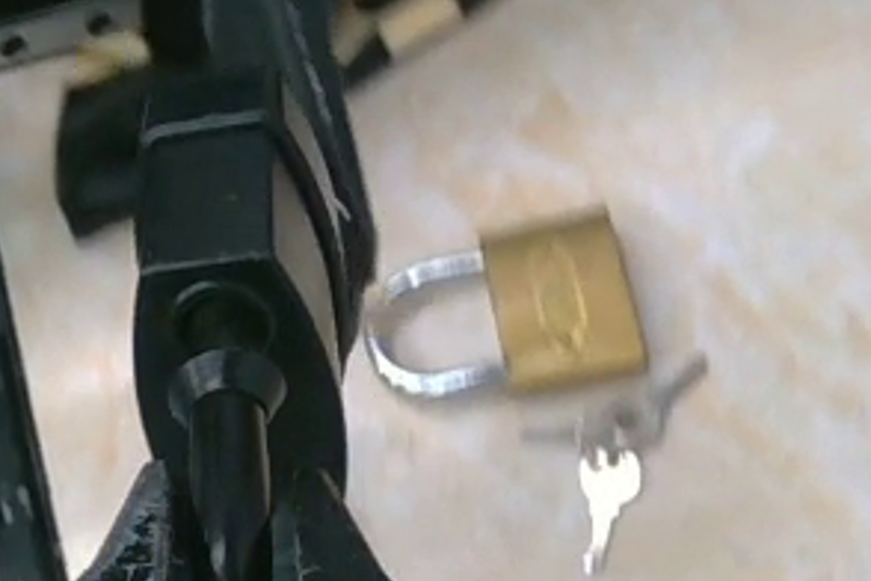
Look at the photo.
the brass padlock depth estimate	48.2 centimetres
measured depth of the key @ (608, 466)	45.4 centimetres
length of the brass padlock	10.2 centimetres
